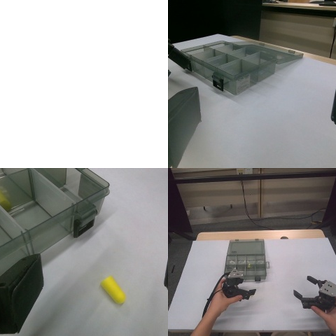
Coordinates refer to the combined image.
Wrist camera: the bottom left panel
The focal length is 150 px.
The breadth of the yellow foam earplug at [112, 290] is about 12 mm.
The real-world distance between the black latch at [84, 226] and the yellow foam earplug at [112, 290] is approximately 67 mm.
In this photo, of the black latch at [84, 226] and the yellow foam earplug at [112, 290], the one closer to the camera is the yellow foam earplug.
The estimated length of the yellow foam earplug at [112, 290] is 26 mm.
